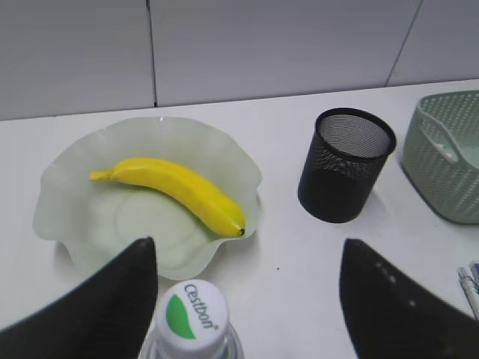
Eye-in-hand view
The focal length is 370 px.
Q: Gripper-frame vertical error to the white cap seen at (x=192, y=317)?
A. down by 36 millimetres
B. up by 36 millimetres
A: A
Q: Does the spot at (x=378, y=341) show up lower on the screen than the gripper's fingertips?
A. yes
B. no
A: A
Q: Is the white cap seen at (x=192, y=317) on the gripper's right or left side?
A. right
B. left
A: B
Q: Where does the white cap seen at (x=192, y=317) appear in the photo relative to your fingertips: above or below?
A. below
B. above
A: A
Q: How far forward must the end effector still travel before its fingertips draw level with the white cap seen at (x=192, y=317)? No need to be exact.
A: 19 millimetres
